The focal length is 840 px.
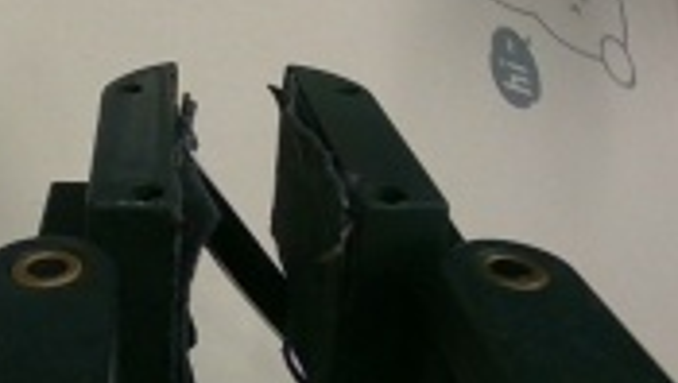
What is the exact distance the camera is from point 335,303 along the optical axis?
0.265 ft

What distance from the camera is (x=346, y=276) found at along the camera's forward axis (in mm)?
80

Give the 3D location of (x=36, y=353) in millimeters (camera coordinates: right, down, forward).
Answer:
(-22, 12, 59)

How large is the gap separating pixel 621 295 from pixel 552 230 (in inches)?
0.97

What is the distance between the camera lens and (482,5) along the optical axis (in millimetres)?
282

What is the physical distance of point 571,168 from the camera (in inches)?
10.43

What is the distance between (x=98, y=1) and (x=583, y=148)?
15.2cm

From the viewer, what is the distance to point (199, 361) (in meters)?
0.172

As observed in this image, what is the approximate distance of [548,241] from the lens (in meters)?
0.245

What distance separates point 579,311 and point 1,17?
5.98 inches

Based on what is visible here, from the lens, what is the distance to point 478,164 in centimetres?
24.5

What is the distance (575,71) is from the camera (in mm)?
291

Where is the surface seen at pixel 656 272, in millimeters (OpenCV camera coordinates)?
(86, 22, 262)

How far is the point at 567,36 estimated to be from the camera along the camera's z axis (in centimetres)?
29.8

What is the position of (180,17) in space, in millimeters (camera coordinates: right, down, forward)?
(-41, -45, 211)

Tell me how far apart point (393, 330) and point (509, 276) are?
1.2cm
